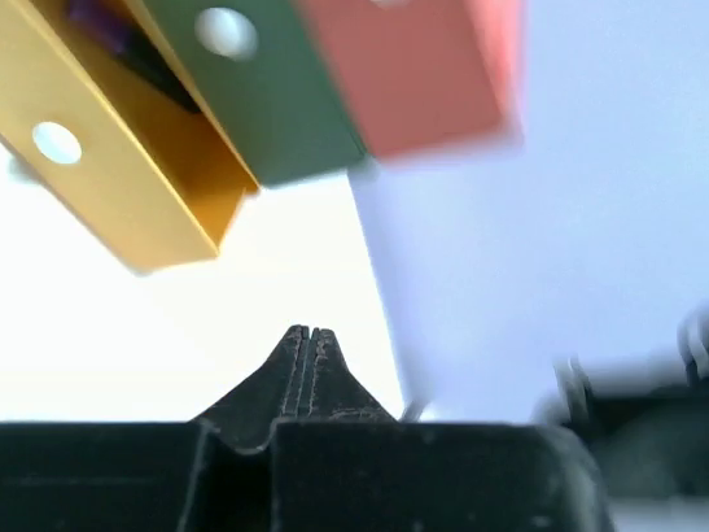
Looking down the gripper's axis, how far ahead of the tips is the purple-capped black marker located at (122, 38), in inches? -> It's 8.7 in.
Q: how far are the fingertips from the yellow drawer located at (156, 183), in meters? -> Around 0.150 m, I'd say.
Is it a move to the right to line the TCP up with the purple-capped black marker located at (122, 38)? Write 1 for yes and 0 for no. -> 0
